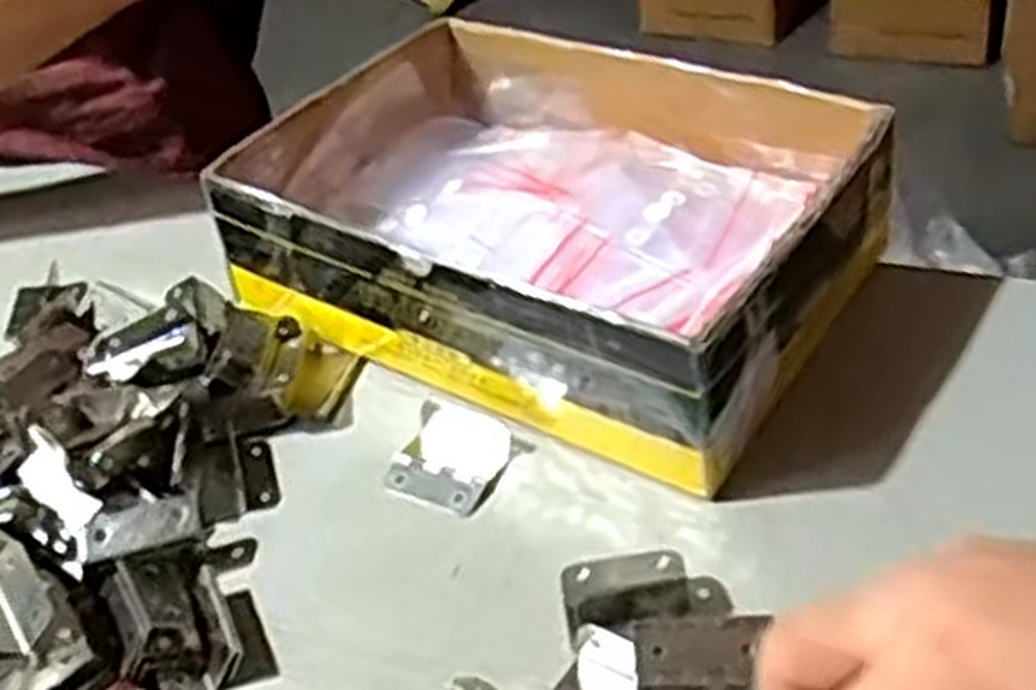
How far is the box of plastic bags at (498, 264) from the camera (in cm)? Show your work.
Endpoints: (223, 155), (790, 386)
Real size ≈ 27.0 cm
Size in pixels = √((790 - 223)² + (386 - 155)²) = 612 px
Focal length ≈ 1210 px
Depth = focal length × real size / size in pixels = 1210 × 27.0 / 612 = 53.4 cm
